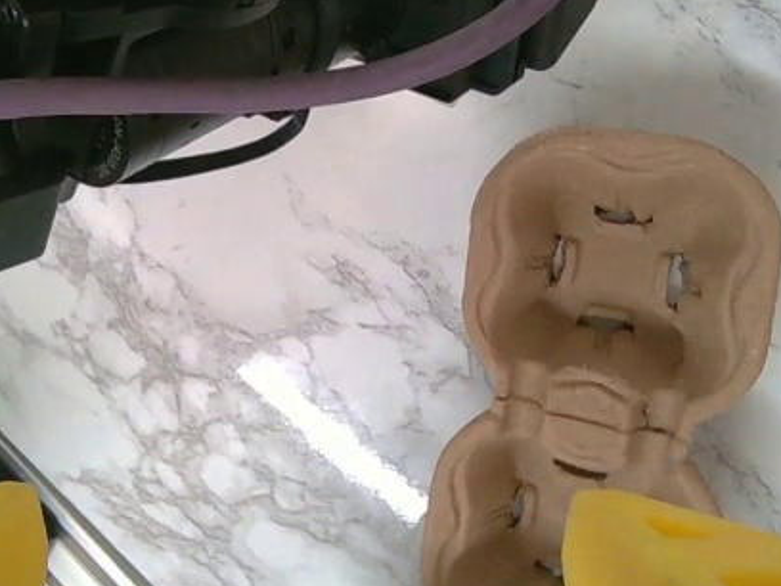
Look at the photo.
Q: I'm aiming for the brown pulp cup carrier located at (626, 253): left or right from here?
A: Right!
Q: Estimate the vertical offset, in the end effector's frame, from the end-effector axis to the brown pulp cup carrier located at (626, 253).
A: It's 6.5 cm down.
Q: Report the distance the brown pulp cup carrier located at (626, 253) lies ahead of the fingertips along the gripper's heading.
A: That'd be 20.9 cm.
